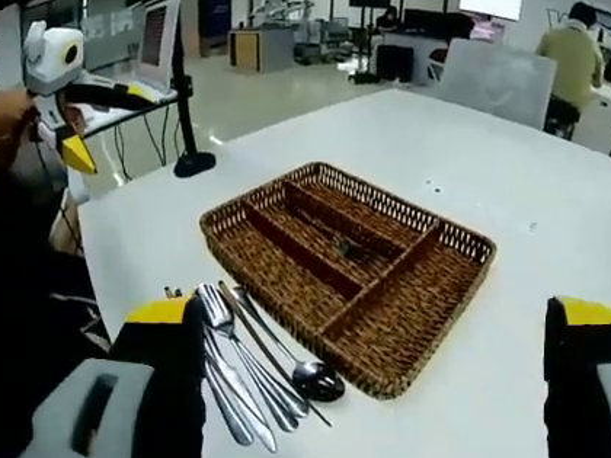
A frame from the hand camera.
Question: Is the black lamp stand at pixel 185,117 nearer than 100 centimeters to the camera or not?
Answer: Yes

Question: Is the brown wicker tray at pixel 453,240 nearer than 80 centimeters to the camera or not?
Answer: Yes

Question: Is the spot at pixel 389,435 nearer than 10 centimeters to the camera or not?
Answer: No

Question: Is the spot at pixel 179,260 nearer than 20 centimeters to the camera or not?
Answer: No

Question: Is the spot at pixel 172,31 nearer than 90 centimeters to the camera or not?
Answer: Yes

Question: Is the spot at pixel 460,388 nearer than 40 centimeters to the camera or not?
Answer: Yes

